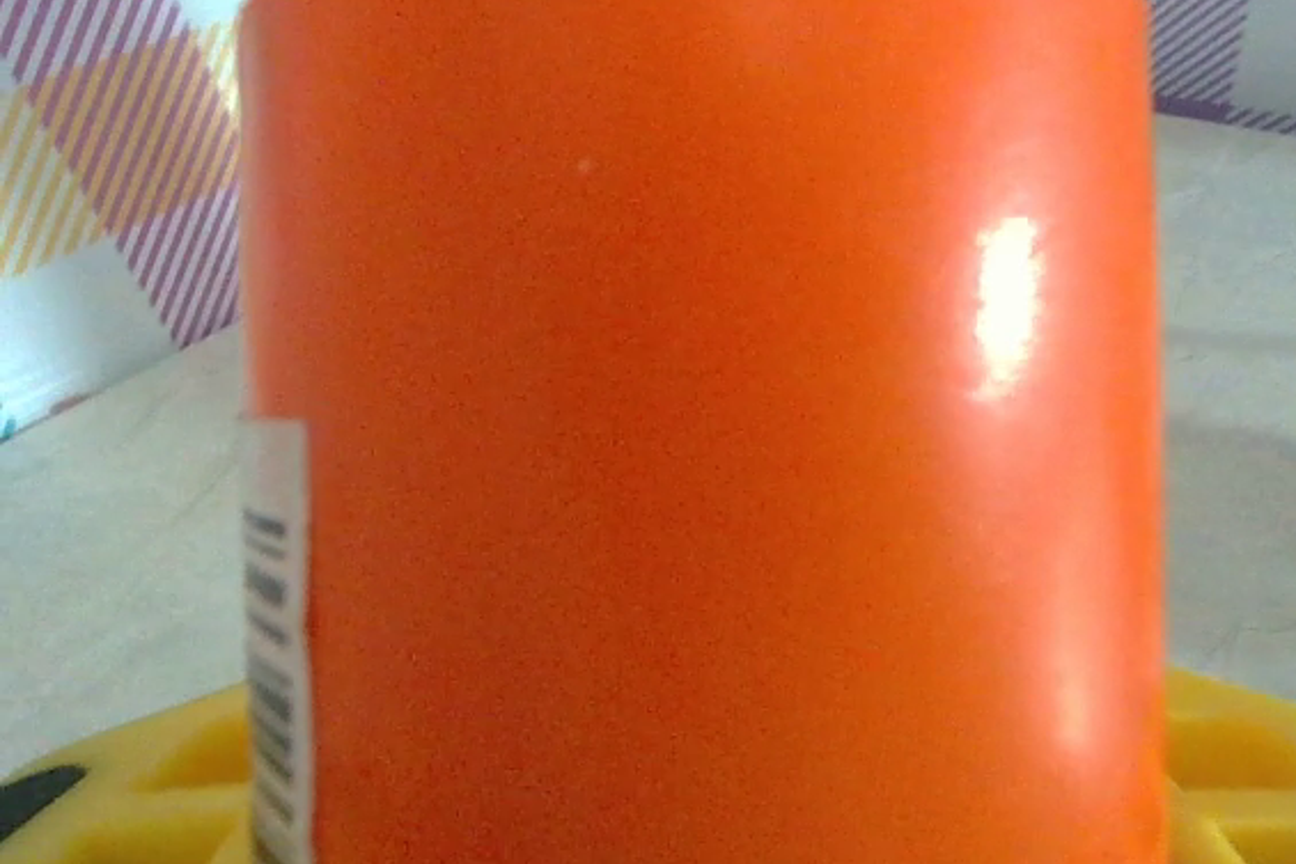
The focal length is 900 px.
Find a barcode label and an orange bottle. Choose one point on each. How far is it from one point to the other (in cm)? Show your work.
Barcode label: at (278, 500), depth ~ 5.1 cm
Orange bottle: at (700, 523), depth ~ 4.4 cm
Difference in the image plane ~ 2.4 cm
Depth difference = 5.1 - 4.4 = 0.7 cm
Straight-line distance = sqrt(difference in the image plane**2 + depth difference**2) = sqrt(2.4**2 + 0.7**2) = 2.5 cm
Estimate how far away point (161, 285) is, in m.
0.529
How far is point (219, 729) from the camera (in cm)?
6.9
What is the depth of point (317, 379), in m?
0.049
